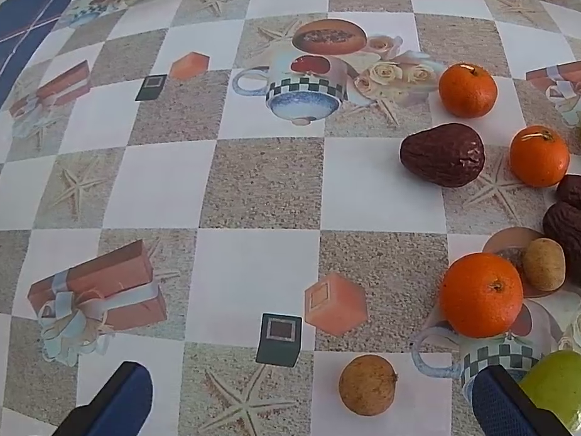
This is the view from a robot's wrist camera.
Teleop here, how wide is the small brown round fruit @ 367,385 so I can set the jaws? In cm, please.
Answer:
2.4 cm
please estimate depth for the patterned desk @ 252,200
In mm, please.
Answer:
203 mm
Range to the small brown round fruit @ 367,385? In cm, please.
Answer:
14.4 cm
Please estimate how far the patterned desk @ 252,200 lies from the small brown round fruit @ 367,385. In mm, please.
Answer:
112 mm
